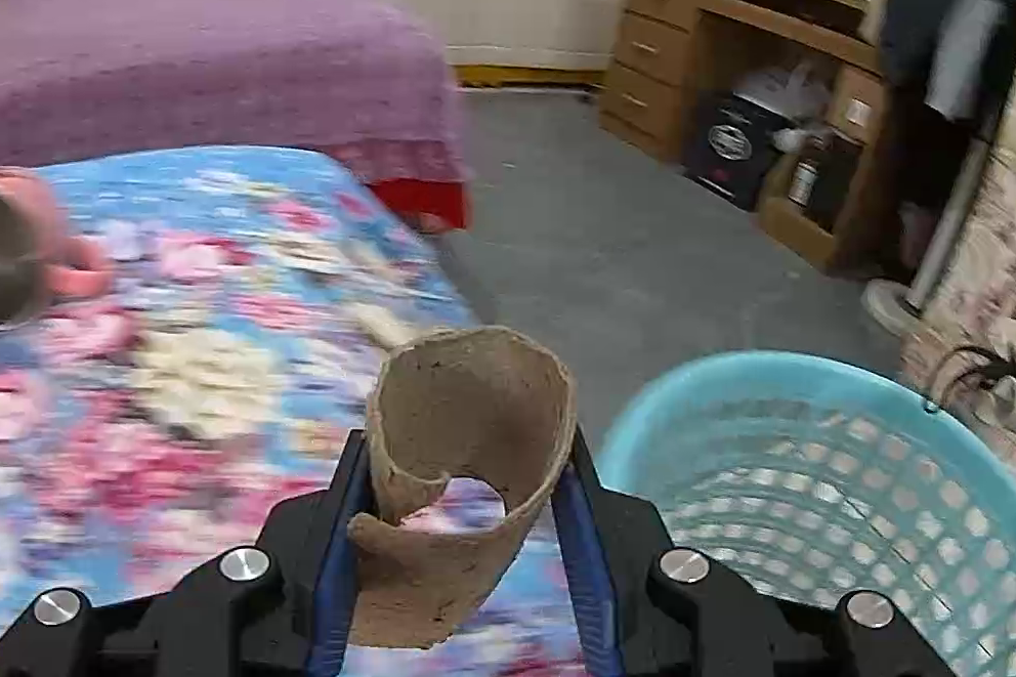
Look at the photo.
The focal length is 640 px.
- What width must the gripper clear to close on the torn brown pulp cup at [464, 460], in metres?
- 0.029 metres.
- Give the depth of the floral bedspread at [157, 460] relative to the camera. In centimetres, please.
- 21.3 centimetres.
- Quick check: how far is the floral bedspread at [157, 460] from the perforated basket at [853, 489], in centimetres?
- 36.3 centimetres.
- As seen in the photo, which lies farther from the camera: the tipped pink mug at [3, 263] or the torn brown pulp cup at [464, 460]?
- The tipped pink mug.
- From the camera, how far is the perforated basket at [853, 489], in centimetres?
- 31.0 centimetres.
